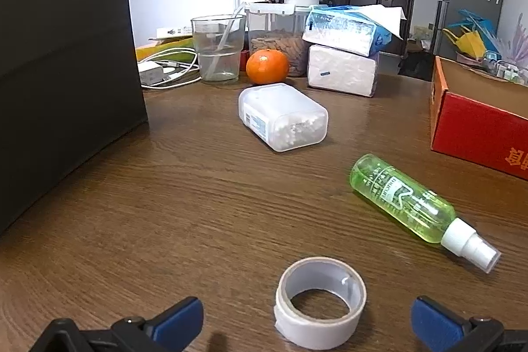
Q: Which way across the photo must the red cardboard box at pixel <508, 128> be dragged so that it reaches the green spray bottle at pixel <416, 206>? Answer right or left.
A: Left
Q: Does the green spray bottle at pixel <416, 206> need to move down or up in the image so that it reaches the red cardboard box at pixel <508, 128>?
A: Up
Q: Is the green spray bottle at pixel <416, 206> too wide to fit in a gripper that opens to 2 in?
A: Nope
